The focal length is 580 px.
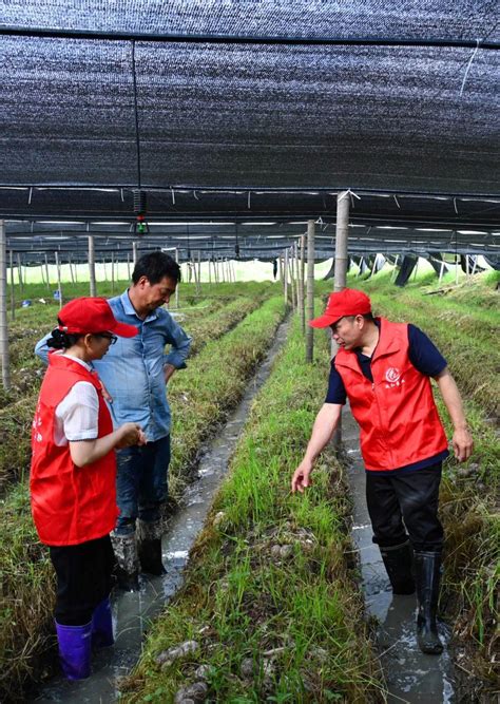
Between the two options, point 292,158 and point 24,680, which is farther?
point 292,158

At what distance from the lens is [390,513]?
276cm

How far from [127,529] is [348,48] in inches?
107

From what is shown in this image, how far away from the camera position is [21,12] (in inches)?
107

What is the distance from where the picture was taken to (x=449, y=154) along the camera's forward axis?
4.14m

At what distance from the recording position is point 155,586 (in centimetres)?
316

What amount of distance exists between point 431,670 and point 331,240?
681 inches

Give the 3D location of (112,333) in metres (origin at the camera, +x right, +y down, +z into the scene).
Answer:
(-0.53, -0.07, 2.23)

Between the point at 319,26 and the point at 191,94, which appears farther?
the point at 191,94

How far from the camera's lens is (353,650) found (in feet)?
7.56

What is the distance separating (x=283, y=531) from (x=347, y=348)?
113 centimetres

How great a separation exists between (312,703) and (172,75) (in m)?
3.10

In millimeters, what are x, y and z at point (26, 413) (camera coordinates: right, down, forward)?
(-2085, 572, 5457)

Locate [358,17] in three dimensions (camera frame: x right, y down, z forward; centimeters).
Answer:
(51, -156, 273)

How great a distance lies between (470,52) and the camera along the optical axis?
9.95ft

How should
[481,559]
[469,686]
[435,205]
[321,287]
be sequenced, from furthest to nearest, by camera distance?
[321,287], [435,205], [481,559], [469,686]

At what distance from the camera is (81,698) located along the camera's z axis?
7.78 feet

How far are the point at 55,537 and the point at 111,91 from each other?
2.52 m

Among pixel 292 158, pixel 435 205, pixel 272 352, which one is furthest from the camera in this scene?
pixel 272 352

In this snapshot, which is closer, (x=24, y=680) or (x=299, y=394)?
(x=24, y=680)

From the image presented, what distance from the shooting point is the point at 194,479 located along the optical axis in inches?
187

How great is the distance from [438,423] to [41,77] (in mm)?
2812

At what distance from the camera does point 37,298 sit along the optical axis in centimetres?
2402
